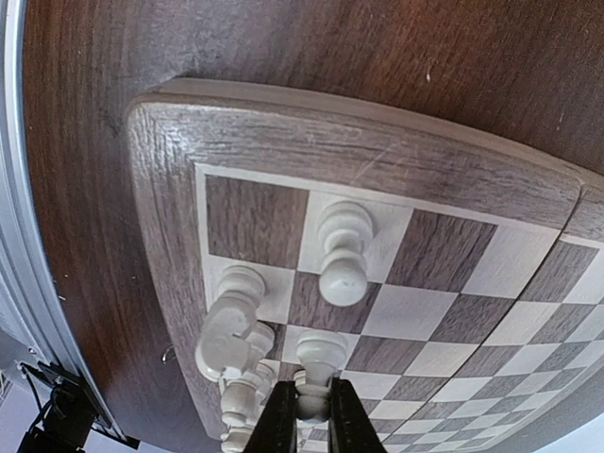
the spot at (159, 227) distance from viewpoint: 10 cm
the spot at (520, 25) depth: 7 cm
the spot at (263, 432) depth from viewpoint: 6 cm
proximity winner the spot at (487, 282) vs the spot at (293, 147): the spot at (293, 147)
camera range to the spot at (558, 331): 12 cm
